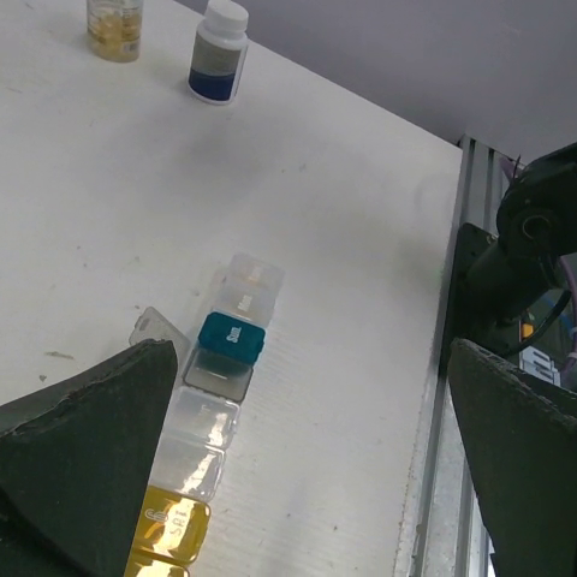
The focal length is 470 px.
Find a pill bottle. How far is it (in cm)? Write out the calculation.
Location: (220, 35)
Endpoints: (194, 46), (244, 57)
Apparent size = sqrt((244 - 194)**2 + (57 - 46)**2) = 51 px
Real size ~ 4.8 cm
Depth = focal length * real size / apparent size = 470 * 4.8 / 51 = 44.2 cm
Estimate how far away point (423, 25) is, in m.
0.578
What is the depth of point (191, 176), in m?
0.412
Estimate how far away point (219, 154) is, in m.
0.443
